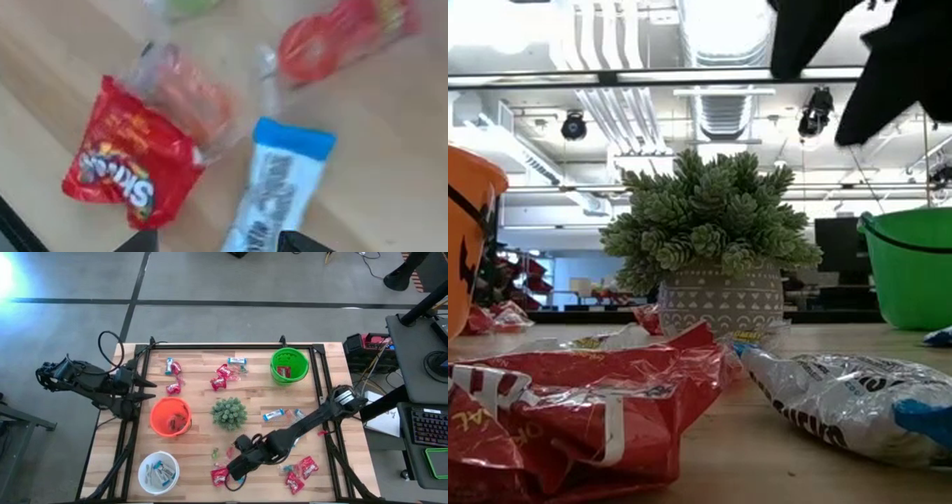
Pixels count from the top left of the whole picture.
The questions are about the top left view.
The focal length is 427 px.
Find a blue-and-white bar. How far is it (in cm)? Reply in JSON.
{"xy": [267, 210], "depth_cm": 18.4}
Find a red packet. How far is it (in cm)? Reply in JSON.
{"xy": [132, 167], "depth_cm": 21.1}
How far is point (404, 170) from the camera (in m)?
0.17
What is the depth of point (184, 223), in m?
0.22
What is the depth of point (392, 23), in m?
0.16
